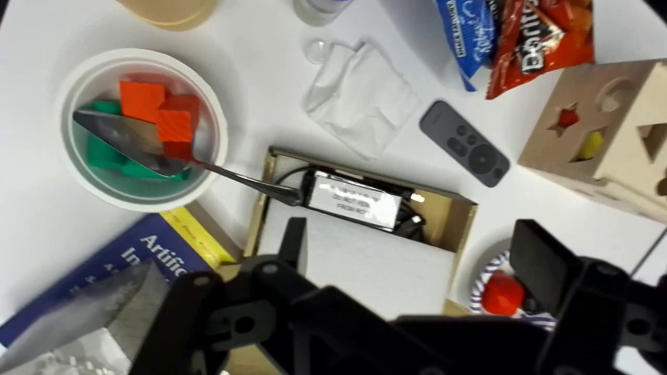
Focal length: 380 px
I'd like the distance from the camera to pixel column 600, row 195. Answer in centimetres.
I'd say 43.7 cm.

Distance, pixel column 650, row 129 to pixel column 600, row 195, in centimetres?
Estimated: 8.3 cm.

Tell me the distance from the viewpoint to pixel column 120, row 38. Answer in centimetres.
39.5 cm, roughly.

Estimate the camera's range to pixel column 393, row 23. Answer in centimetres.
Close to 44.0 cm.

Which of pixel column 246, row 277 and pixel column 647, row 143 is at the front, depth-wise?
Pixel column 246, row 277 is nearer.

